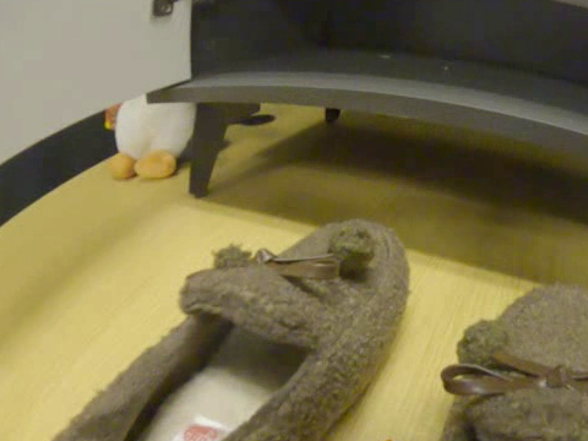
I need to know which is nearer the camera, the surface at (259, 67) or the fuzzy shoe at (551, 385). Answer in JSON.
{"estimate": "fuzzy shoe at (551, 385)"}

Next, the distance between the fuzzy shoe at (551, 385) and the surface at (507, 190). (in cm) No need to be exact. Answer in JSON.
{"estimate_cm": 29}

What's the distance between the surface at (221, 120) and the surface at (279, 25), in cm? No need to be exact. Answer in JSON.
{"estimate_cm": 16}

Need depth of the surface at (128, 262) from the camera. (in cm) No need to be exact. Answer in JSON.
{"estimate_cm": 30}

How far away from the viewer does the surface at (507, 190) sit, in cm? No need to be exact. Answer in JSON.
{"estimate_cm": 33}

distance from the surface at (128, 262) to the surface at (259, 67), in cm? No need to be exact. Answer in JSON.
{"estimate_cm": 21}

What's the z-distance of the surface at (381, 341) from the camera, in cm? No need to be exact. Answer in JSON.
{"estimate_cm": 16}

